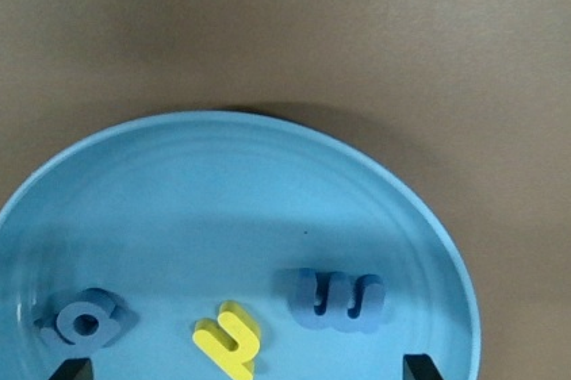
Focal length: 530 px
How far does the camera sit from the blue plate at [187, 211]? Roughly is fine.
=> around 206 mm
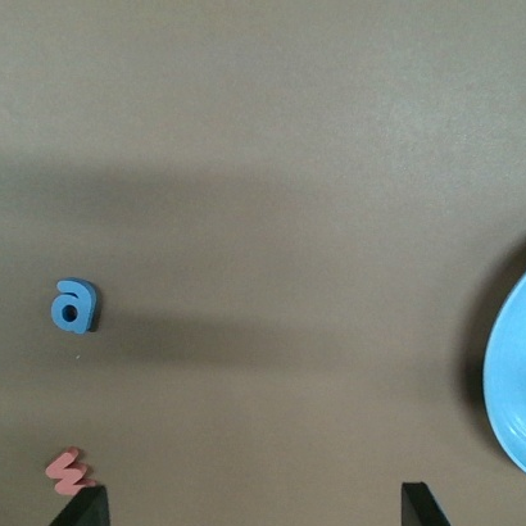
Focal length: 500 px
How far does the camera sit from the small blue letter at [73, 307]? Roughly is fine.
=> around 315 mm
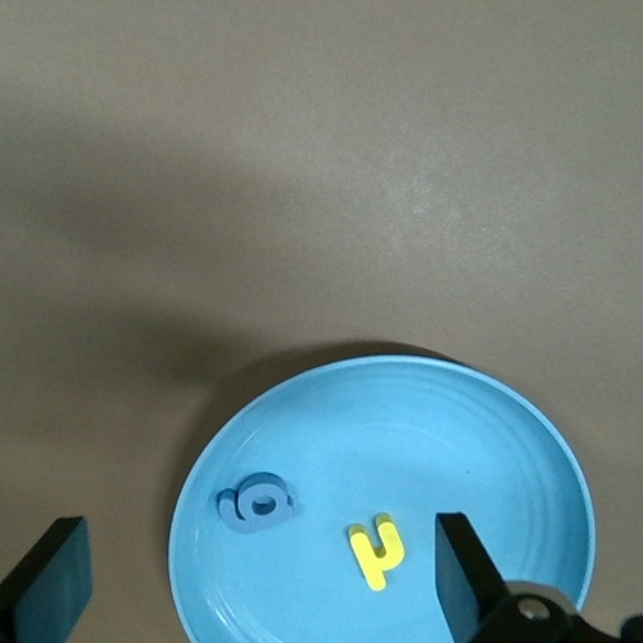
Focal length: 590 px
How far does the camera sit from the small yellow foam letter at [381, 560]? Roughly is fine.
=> around 283 mm
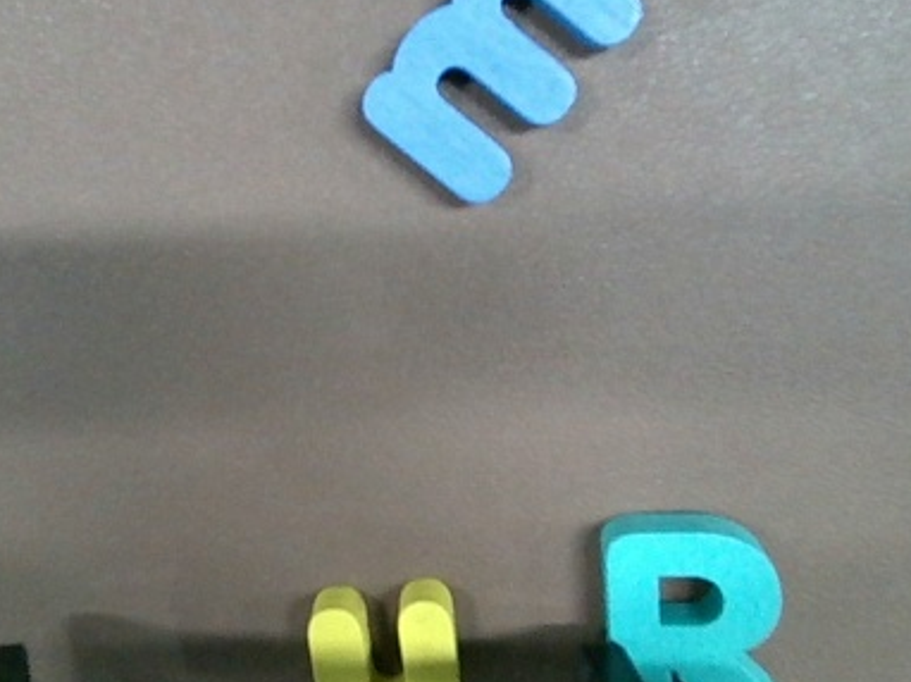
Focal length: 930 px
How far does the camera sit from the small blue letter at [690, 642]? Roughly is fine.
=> around 140 mm
